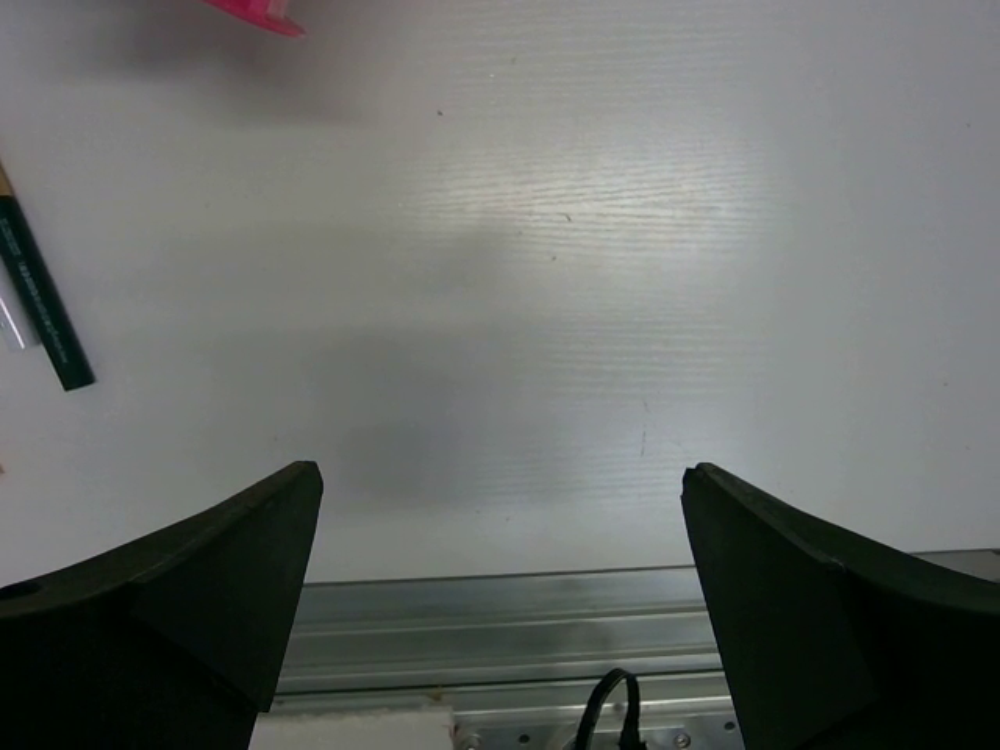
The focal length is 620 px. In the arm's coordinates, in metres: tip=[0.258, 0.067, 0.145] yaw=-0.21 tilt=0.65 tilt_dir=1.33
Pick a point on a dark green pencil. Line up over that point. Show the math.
Dark green pencil: pixel (33, 282)
Spot straight below the gripper: (496, 358)
Error right in the image: about -0.216 m
Error up in the image: about 0.041 m
Image right, in the arm's axes = (cos(yaw), sin(yaw)) = (cos(-0.21), sin(-0.21)) = (0.978, -0.208)
Image up, in the arm's axes = (-sin(yaw), cos(yaw)) = (0.208, 0.978)
Move = error right * image right + error up * image up = -0.216 * (0.978, -0.208) + 0.041 * (0.208, 0.978) = (-0.203, 0.085) m
Goal = tip + move = (0.258, 0.067) + (-0.203, 0.085) = (0.055, 0.152) m
Distance to move = sqrt((-0.203)^2 + 0.085^2) = 0.220 m
Lined up to begin with (within 0.02 m)? 0.220 >= 0.02, so no
